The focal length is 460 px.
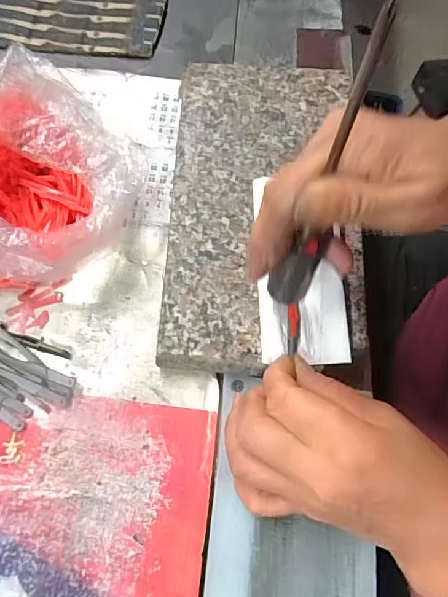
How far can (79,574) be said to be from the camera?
0.262 meters

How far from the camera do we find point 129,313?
31.6cm

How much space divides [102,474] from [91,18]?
388 millimetres

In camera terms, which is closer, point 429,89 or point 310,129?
point 429,89

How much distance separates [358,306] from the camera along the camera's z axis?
11.90 inches

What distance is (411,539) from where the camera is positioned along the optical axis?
0.786ft

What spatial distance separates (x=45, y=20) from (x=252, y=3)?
0.194 metres

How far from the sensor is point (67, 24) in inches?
15.70

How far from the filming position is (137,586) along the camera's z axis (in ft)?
0.857

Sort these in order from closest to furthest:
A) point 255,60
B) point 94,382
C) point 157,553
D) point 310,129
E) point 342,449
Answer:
point 342,449 < point 157,553 < point 94,382 < point 310,129 < point 255,60

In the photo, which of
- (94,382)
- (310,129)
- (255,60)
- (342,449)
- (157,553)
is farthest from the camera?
(255,60)

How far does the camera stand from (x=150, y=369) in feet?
0.992

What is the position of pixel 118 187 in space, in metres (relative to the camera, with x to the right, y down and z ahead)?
(-0.072, -0.077, 0.306)

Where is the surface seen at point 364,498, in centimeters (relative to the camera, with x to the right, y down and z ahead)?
(6.6, 9.5, 22.8)

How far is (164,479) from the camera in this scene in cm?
28.1

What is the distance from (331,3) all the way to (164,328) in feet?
1.153

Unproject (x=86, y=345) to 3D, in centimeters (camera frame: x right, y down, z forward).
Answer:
(-9.4, 3.2, 30.6)

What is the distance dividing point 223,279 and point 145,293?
59 mm

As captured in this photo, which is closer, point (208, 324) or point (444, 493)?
point (444, 493)

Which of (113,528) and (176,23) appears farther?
(176,23)

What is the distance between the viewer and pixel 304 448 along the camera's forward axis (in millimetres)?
236

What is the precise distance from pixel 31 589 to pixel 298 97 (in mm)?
376

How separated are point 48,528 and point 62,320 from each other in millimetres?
128
